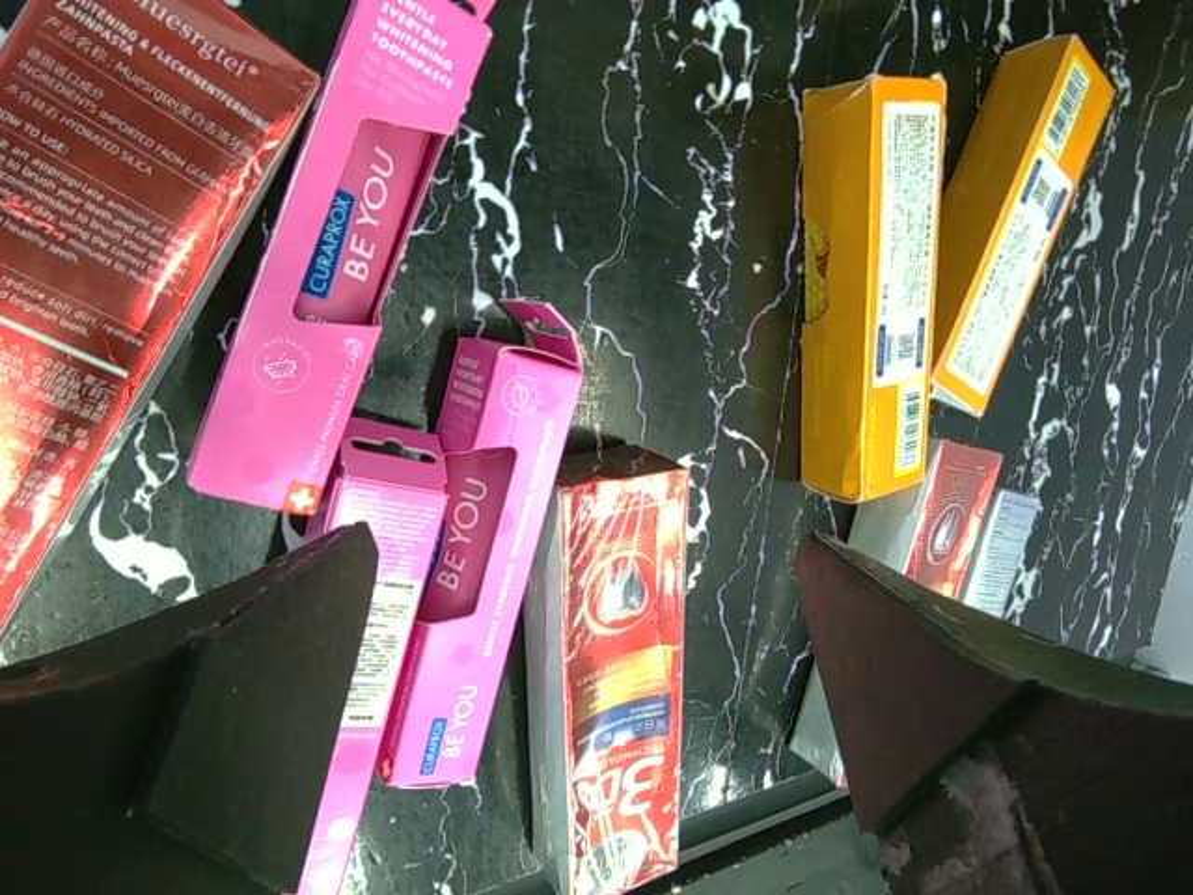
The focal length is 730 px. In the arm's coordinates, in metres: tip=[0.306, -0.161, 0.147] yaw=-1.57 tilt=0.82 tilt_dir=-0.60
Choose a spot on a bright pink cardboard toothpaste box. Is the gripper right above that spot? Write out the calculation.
Bright pink cardboard toothpaste box: at (386, 483)
Where the gripper would land: (412, 444)
Offset right in the image ~ -0.013 m
Offset up in the image ~ -0.009 m
Image right, in the arm's axes = (cos(yaw), sin(yaw)) = (cos(-1.57), sin(-1.57)) = (0.001, -1.000)
Image up, in the arm's axes = (-sin(yaw), cos(yaw)) = (1.000, 0.001)
Move = offset right * image right + offset up * image up = -0.013 * (0.001, -1.000) + (-0.009) * (1.000, 0.001) = (-0.009, 0.013) m
Target = tip + move = (0.306, -0.161) + (-0.009, 0.013) = (0.297, -0.148) m
Distance to move = sqrt((-0.009)**2 + 0.013**2) = 0.016 m
Lined up (within 0.02 m)? 0.016 < 0.02, so yes
